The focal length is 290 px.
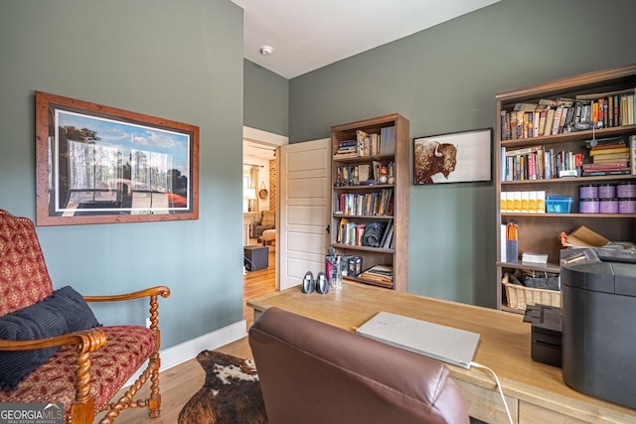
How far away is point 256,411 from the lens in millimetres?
1690

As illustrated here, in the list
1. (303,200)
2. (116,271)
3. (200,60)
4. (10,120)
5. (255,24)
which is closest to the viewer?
(10,120)

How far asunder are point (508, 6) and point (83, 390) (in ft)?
12.3

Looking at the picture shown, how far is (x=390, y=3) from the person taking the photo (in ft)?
8.36

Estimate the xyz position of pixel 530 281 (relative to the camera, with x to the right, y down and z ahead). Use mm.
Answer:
(1571, 515, 2160)

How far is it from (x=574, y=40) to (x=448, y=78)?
2.98 ft

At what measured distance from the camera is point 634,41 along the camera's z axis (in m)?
2.05

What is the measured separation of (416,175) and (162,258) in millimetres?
2402

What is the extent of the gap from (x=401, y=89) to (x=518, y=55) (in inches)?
39.8

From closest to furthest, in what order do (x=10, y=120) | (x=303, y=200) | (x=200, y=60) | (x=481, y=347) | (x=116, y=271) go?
(x=481, y=347) → (x=10, y=120) → (x=116, y=271) → (x=200, y=60) → (x=303, y=200)

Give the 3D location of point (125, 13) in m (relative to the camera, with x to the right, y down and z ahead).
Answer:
(-1.29, -1.33, 1.95)

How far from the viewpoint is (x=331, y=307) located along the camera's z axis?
142cm

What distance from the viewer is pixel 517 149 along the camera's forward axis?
2334mm

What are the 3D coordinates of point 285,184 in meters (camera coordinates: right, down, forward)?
(-0.44, -0.38, 3.98)

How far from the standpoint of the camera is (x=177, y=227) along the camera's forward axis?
2256 millimetres

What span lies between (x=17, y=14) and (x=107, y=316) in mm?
1782

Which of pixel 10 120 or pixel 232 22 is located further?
pixel 232 22

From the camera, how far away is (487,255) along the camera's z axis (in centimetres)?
257

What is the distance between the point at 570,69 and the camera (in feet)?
7.37

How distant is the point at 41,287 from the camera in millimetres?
1483

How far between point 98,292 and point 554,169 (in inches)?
128

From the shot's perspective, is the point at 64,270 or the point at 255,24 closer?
the point at 64,270

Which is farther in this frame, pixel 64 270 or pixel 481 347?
pixel 64 270
